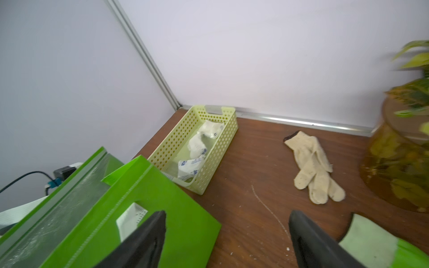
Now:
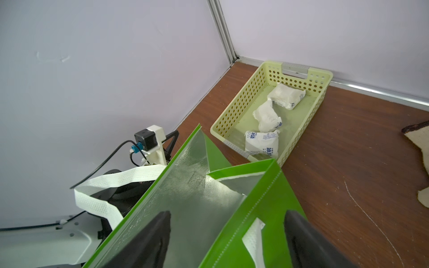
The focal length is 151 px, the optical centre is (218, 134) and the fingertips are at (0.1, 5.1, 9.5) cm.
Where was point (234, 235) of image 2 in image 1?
[109, 215]
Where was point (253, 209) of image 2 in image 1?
[127, 194]
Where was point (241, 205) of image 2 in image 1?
[111, 189]
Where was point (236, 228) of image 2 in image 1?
[110, 209]
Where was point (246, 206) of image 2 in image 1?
[118, 190]
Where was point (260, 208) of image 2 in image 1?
[137, 194]
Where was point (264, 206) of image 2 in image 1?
[142, 194]
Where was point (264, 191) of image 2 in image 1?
[136, 179]
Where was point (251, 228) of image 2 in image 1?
[126, 210]
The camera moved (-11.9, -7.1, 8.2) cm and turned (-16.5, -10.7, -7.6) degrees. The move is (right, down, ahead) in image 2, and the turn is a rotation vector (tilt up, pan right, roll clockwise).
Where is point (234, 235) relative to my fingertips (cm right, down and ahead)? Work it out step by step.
Match in image 1: (109, 215)
Lens distortion: small
With the camera's turn undone = (109, 215) rotated by (16.5, 10.7, 7.6) degrees = (149, 150)
Parallax in x = 149 - 234 = -85 px
Pixels from centre = 149 - 218 = -69 px
Depth = (focal length * move right - pixels from centre * move ahead) / parallax = (151 * (-11.9) - (-69) * 8.2) / (-85) = (-1796.9 - (-565.8)) / (-85) = -1231.1 / (-85) = 14.5 cm
Right of the camera ~ 1.5 cm
Down from the camera ~ 9.1 cm
Offset = (right, down, depth) - fingertips = (1.5, 9.1, 14.5) - (0.1, 5.1, 9.5) = (1.4, 4.0, 5.0) cm
Between the fingers? no
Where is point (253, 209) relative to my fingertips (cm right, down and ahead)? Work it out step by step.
Match in image 1: (127, 194)
Lens distortion: small
With the camera's turn undone = (127, 194) rotated by (16.5, 10.7, 7.6) degrees = (162, 136)
Parallax in x = 162 - 253 = -91 px
Pixels from centre = 162 - 218 = -56 px
Depth = (focal length * move right - pixels from centre * move ahead) / parallax = (151 * (-11.9) - (-56) * 8.2) / (-91) = (-1796.9 - (-459.2)) / (-91) = -1337.7 / (-91) = 14.7 cm
Right of the camera ~ 3.3 cm
Down from the camera ~ 6.9 cm
Offset = (right, down, depth) - fingertips = (3.3, 6.9, 14.7) - (0.1, 5.1, 9.5) = (3.2, 1.8, 5.2) cm
Between the fingers? no
